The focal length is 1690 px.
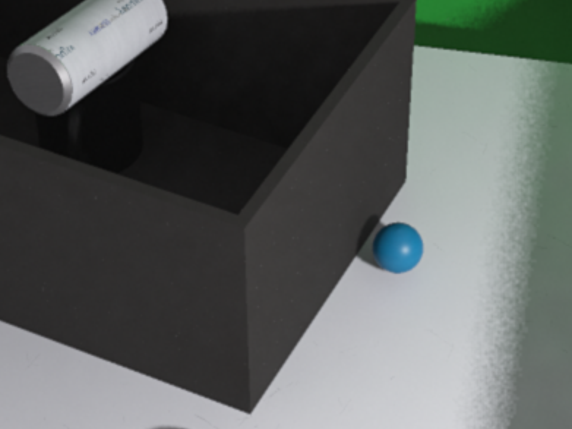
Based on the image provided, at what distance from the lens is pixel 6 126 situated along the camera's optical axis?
4.390ft

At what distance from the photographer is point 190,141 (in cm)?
132.4

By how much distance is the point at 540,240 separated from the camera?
4.079ft

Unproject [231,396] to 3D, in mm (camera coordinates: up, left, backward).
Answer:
(-120, 36, -1118)

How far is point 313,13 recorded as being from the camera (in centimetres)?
121.8

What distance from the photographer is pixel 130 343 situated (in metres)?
1.133

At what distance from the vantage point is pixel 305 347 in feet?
3.826

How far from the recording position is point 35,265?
112.6 centimetres

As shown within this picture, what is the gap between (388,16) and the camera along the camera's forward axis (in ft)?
3.896

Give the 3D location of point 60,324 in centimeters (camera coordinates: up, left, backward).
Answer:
(-7.5, 15.4, -115.6)

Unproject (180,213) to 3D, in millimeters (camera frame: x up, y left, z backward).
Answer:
(1, 64, -1024)

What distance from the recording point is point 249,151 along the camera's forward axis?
1.315m
